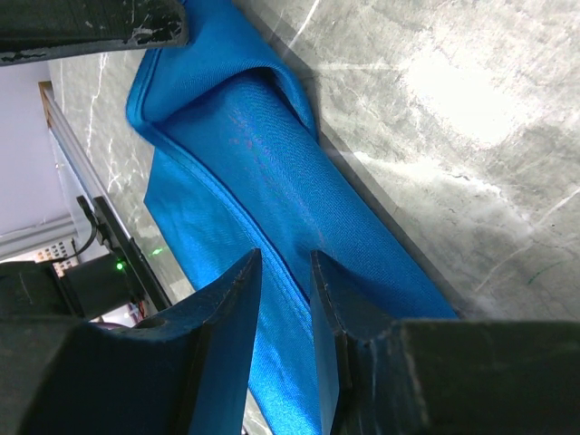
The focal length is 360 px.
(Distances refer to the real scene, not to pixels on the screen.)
how far pixel (129,311) from pixel (440,294)
I get 405 mm.
Does pixel (401,217) lie beyond 60 mm of the camera?
Yes
In terms of distance to the camera, which is greater: pixel (440,294) or pixel (25,253)?
Pixel (25,253) lies farther out.
Seen from the camera, which is farther off, pixel (160,396) or pixel (69,244)?
Pixel (69,244) is further away.
I need to know which is nearer the camera, pixel (221,389) or pixel (129,311).
Looks like pixel (221,389).
